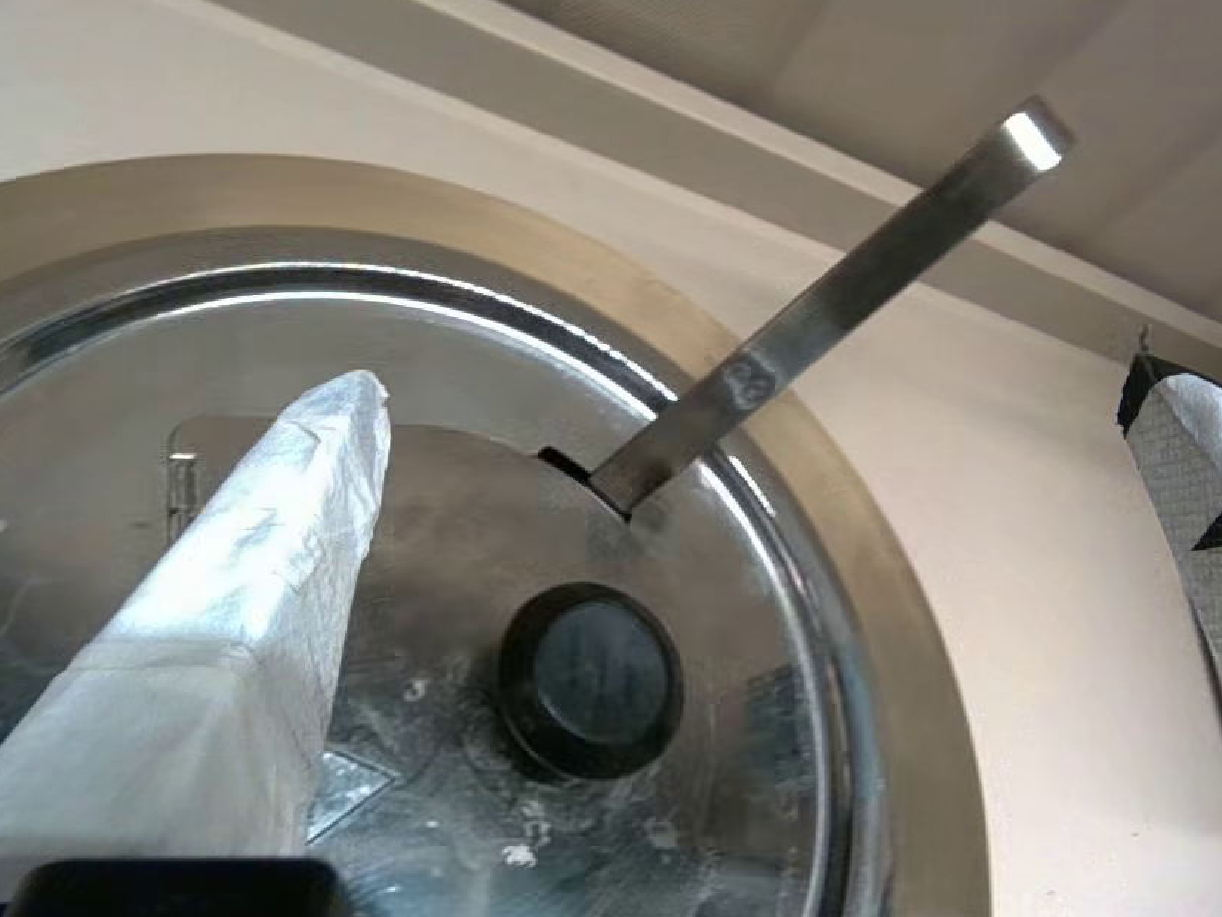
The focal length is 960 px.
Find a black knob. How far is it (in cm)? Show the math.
Location: (591, 680)
Opposite edges: (585, 582), (591, 779)
Apparent span = √((591 - 585)² + (779 - 582)²) = 197 px
Real span ≈ 4.2 cm
Distance from the camera = focal length × real span / apparent span = 960 × 4.2 / 197 = 20.5 cm
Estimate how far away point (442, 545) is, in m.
0.23
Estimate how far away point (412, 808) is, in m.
0.20
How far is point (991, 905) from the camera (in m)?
0.25
